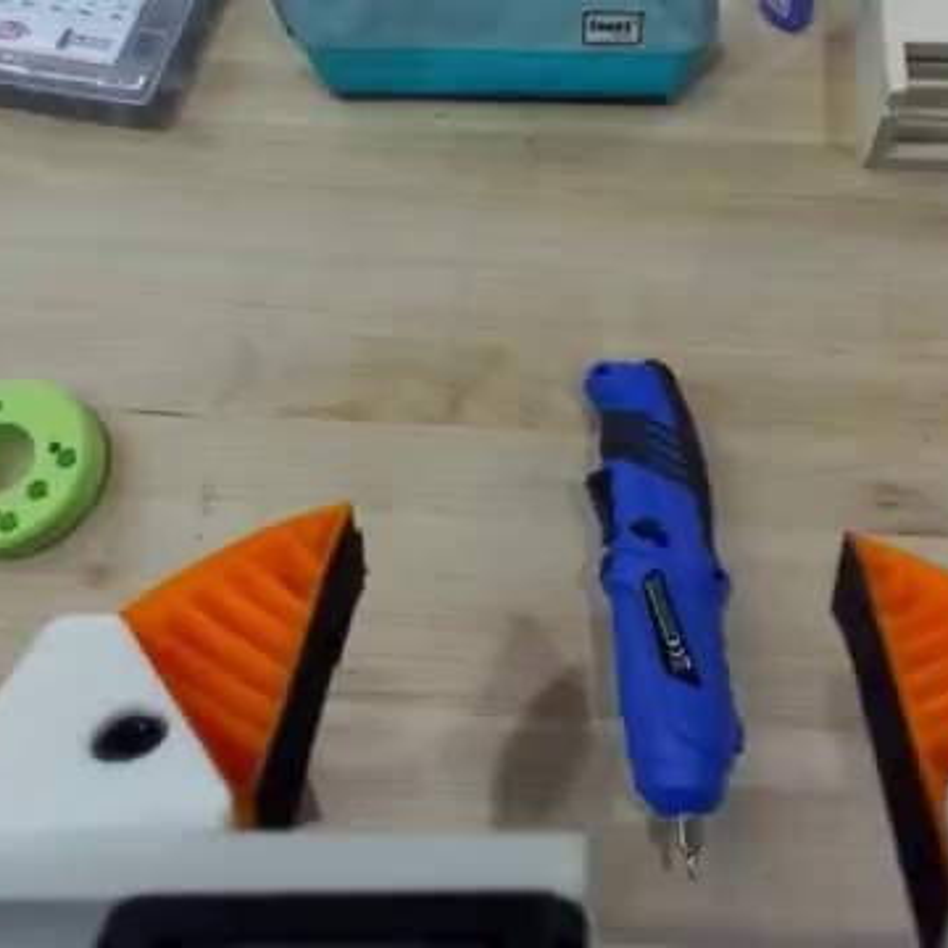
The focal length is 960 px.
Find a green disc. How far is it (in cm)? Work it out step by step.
Location: (9, 462)
Edge pixels: (6, 380), (6, 556)
Span in the image = 556 − 380 = 176 px
Actual span ≈ 8.9 cm
Depth = focal length × actual span / span in the image = 960 × 8.9 / 176 = 48.5 cm
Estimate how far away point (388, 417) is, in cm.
48.7
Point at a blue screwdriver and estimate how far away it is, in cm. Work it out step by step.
Location: (651, 491)
Edge pixels: (633, 360), (700, 824)
Span in the image = √((700 − 633)² + (824 − 360)²) = 469 px
Actual span ≈ 20.6 cm
Depth = focal length × actual span / span in the image = 960 × 20.6 / 469 = 42.2 cm
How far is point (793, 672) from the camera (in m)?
0.436
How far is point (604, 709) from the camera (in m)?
0.432
